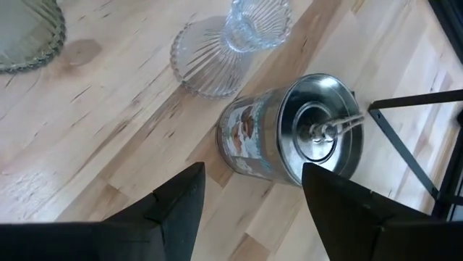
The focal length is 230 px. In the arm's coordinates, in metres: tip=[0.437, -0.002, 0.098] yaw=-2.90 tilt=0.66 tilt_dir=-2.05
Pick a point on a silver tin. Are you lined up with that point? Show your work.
Silver tin: at (265, 149)
Where the gripper would land if it went straight down: (191, 165)
Error right in the picture ≈ 0.022 m
Error up in the picture ≈ 0.011 m
Picture right, in the arm's axes = (cos(yaw), sin(yaw)) = (cos(-2.90), sin(-2.90)) = (-0.971, -0.239)
Picture up, in the arm's axes = (-sin(yaw), cos(yaw)) = (0.239, -0.971)
Move = error right · picture right + error up · picture up = 0.022 · (-0.971, -0.239) + 0.011 · (0.239, -0.971) = (-0.019, -0.016) m
Goal = tip + move = (0.437, -0.002) + (-0.019, -0.016) = (0.418, -0.018) m
Distance to move = √((-0.019)² + (-0.016)²) = 0.025 m
Lined up (within 0.02 m)? 0.025 ≥ 0.02, so no
